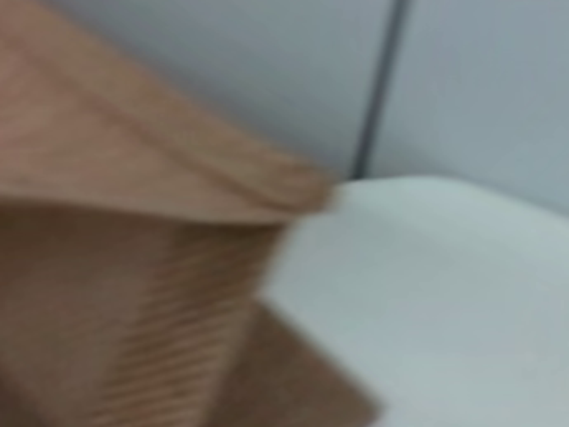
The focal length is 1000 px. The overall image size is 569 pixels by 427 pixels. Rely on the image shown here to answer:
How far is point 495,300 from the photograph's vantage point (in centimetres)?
32.0

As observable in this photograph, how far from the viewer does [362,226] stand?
33.6cm

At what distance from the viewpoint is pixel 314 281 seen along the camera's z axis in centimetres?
32.0

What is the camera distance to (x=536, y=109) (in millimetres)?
319

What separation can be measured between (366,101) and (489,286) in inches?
2.91

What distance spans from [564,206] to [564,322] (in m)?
0.04

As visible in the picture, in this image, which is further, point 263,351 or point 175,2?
point 175,2

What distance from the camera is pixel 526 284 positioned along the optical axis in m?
0.33

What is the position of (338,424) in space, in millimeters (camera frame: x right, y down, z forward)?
(15, 58, 282)

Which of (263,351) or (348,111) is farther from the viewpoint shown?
(348,111)

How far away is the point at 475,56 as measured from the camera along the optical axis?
314 millimetres

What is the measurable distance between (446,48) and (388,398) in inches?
4.29

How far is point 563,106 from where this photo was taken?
314 millimetres

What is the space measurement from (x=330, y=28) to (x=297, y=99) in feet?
0.12

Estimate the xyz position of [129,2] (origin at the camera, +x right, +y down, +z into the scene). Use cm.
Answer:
(-5.7, -7.7, 35.9)

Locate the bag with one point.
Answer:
[2,271]

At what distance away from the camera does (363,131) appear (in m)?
0.35
